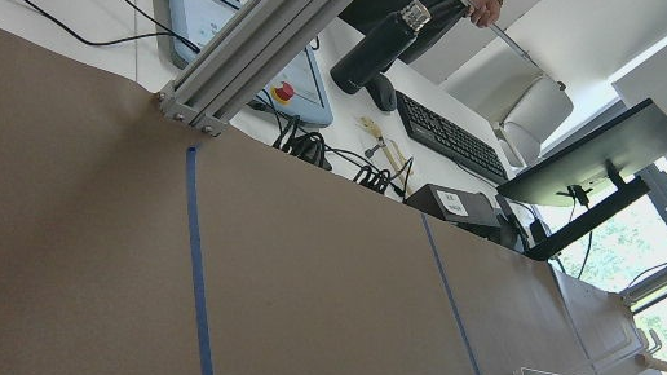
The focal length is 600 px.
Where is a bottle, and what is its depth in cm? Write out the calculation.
Pixel: (394, 34)
Endpoints: (338, 86), (424, 6)
Size in the image = √((424 - 338)² + (86 - 6)²) = 117 px
Real size ≈ 22.9 cm
Distance = focal length · real size / size in the image = 600 · 22.9 / 117 = 117.4 cm
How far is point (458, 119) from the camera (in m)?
1.674
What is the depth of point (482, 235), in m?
1.208
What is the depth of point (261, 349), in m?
0.512
